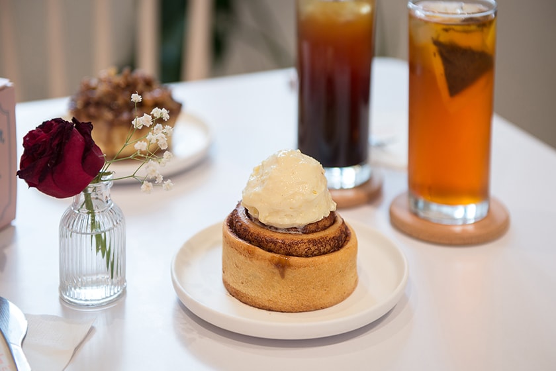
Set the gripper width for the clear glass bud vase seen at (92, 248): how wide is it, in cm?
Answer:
Close to 4.4 cm.
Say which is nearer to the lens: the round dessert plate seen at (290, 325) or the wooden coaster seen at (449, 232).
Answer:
That would be the round dessert plate.
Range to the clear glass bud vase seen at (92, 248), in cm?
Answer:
Its depth is about 70.5 cm.
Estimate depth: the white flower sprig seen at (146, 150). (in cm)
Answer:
It's 69.9 cm away.
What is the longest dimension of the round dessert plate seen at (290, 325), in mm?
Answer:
I make the round dessert plate seen at (290, 325) about 153 mm.
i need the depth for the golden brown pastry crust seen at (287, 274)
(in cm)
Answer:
Depth: 67.8 cm.
